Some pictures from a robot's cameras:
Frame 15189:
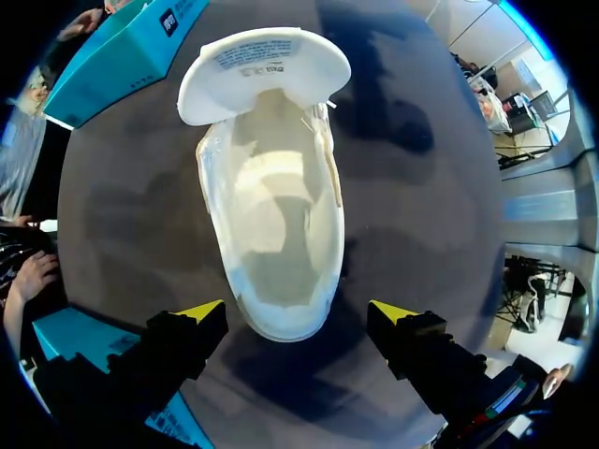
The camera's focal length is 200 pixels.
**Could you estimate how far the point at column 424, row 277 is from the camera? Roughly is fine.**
Roughly 9 inches.

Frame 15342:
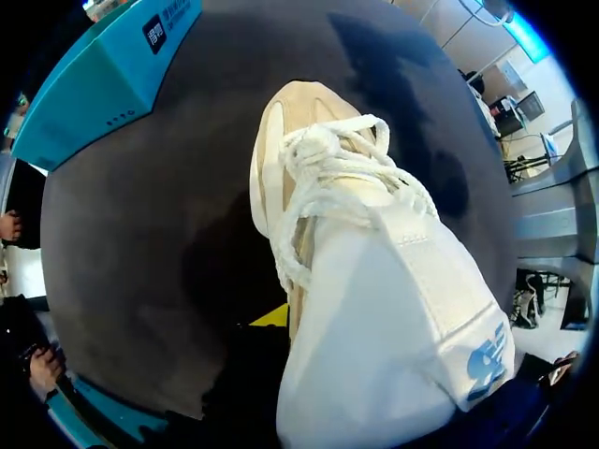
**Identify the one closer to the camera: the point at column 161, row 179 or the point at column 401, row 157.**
The point at column 161, row 179.

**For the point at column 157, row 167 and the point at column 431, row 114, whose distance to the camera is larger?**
The point at column 431, row 114.

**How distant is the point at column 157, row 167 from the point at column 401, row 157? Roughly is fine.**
Roughly 10 inches.

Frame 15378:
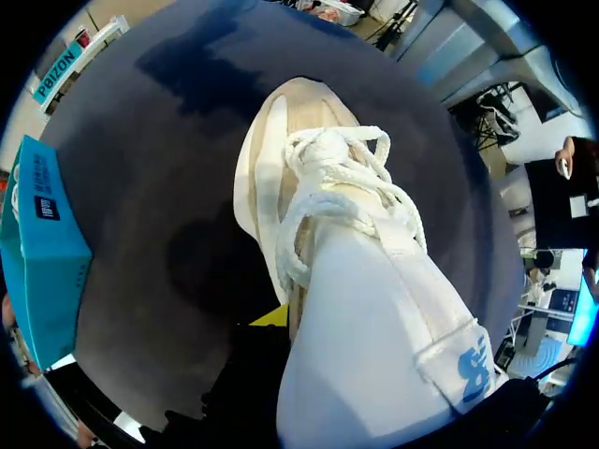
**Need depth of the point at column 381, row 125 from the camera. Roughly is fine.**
Roughly 10 inches.

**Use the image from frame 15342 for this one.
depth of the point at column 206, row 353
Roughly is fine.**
Roughly 6 inches.

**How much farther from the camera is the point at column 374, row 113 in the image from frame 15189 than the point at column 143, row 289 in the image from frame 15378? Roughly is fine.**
1 inch.

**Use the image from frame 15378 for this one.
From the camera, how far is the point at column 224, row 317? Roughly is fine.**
Roughly 8 inches.

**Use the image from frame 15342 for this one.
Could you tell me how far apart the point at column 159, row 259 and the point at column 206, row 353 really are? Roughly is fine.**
Roughly 4 inches.

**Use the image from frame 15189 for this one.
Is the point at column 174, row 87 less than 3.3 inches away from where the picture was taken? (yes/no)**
No.

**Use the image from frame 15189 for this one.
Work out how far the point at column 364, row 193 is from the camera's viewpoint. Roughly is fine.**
Roughly 8 inches.

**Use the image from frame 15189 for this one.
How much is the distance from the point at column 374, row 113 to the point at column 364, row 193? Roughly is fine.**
Roughly 5 inches.

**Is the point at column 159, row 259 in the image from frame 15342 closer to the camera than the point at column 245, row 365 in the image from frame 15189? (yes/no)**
Yes.

